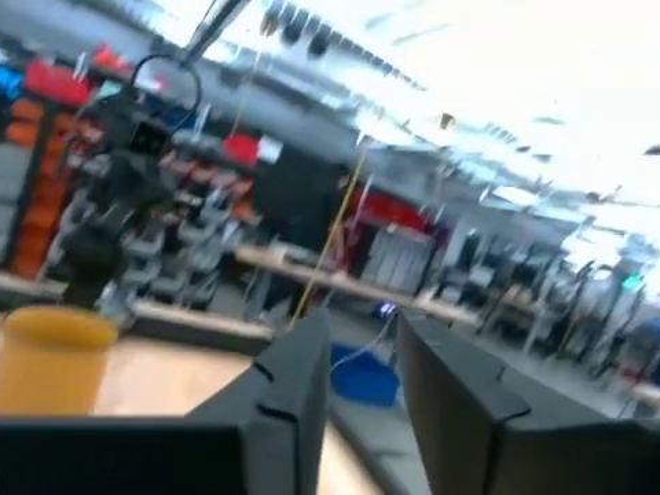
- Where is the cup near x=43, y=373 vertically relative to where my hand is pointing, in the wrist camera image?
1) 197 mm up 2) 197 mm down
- 2
